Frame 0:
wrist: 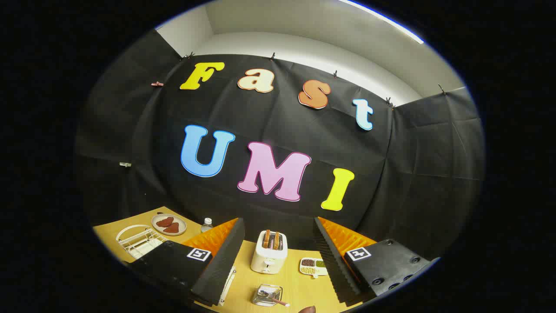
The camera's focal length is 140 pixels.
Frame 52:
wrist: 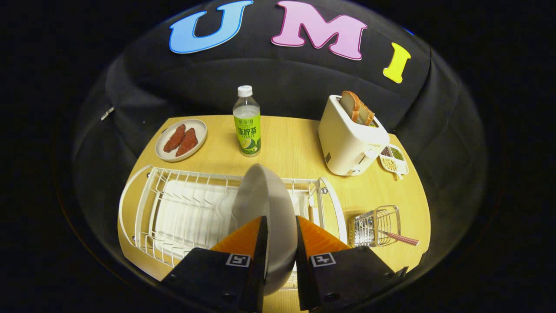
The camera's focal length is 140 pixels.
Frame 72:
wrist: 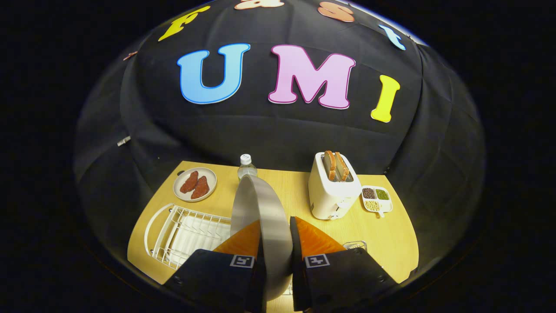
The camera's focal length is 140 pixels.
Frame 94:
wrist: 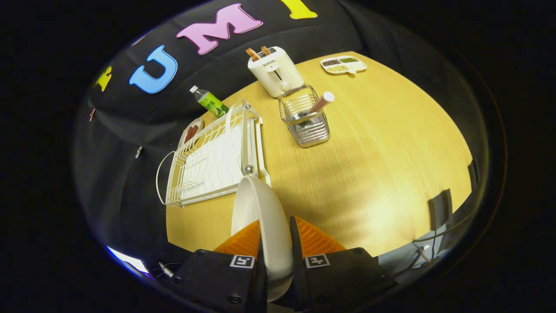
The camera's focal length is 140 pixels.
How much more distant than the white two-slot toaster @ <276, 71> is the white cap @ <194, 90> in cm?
4.9
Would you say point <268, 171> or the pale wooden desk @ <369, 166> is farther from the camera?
point <268, 171>
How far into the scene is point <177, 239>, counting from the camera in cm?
39.8
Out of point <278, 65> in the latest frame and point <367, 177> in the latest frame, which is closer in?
point <367, 177> in the latest frame
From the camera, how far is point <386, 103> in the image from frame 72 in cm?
53.1
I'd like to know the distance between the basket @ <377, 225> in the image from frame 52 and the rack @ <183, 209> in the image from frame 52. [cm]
42.1
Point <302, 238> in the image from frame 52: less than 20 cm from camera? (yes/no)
Yes
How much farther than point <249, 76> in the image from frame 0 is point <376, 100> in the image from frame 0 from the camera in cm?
13.9
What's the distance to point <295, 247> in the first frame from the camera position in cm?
77.6
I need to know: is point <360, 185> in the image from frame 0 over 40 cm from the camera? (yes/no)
Yes
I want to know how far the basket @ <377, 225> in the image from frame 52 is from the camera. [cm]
19.7
